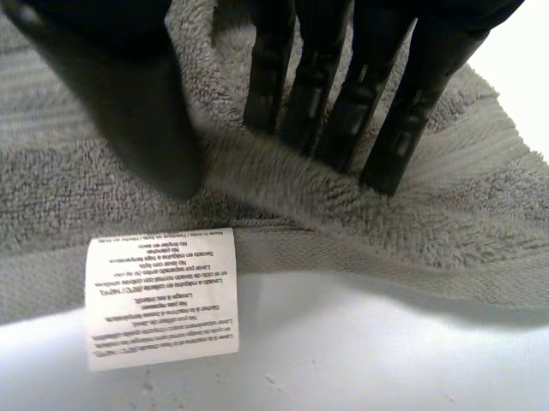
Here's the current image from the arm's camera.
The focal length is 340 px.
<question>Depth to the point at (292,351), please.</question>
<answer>12.8 cm</answer>
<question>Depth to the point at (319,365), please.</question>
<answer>12.8 cm</answer>
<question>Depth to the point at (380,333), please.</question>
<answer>13.4 cm</answer>
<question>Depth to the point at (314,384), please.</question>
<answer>12.6 cm</answer>
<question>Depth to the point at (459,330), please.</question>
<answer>13.9 cm</answer>
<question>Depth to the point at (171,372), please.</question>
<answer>11.9 cm</answer>
